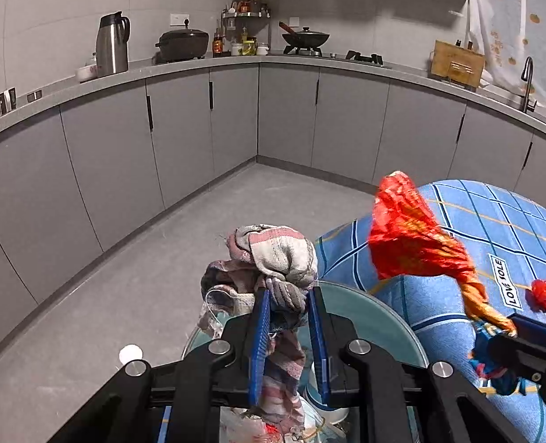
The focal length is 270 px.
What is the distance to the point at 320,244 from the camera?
0.494m

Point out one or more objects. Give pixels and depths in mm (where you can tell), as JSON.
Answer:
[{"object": "round glass bin", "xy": [376, 314]}, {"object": "crumpled pink-and-grey striped rag", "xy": [274, 265], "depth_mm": 123}, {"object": "kettle", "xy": [112, 43], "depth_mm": 741}, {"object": "grey floor", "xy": [65, 336], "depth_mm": 759}, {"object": "wrapper", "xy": [411, 234], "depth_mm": 154}]

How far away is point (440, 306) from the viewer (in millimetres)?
227

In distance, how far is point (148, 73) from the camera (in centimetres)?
91.9

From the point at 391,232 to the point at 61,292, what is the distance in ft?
4.101

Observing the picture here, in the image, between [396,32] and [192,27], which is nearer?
[396,32]

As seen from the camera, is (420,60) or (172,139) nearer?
(172,139)

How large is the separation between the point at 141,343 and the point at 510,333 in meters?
0.987

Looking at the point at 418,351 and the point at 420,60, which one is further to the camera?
the point at 420,60

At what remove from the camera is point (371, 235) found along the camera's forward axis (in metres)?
0.169

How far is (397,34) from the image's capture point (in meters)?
1.449

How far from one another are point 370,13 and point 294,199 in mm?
1491

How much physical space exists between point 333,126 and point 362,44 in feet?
2.574

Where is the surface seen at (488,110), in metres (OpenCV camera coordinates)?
(1.090, -0.583, 0.990)

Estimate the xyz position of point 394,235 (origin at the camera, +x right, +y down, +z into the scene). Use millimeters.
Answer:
(76, 8, 159)

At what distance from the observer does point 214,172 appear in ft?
5.204

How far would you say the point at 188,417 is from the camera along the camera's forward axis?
50 millimetres

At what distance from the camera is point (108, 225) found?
103.5cm
